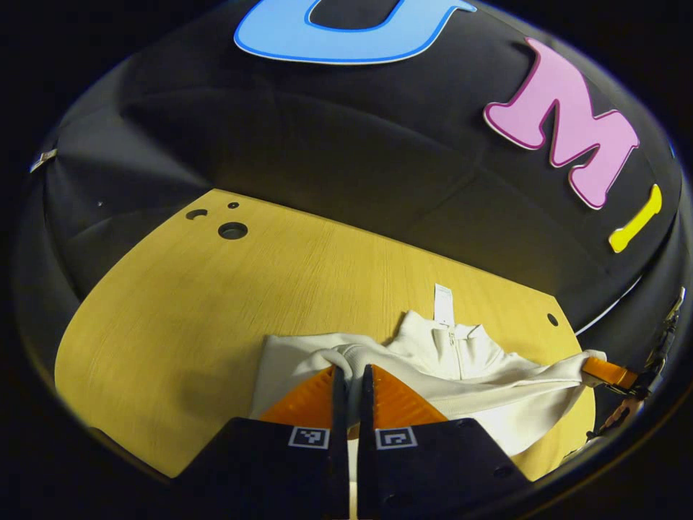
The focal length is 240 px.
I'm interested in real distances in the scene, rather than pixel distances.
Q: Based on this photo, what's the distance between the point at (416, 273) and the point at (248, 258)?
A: As the crow flies, the point at (416, 273) to the point at (248, 258) is 12.5 inches.
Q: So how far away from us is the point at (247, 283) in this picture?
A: The depth of the point at (247, 283) is 12.5 inches.
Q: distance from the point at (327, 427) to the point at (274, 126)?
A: Going straight from the point at (327, 427) to the point at (274, 126) covers 16.4 inches.
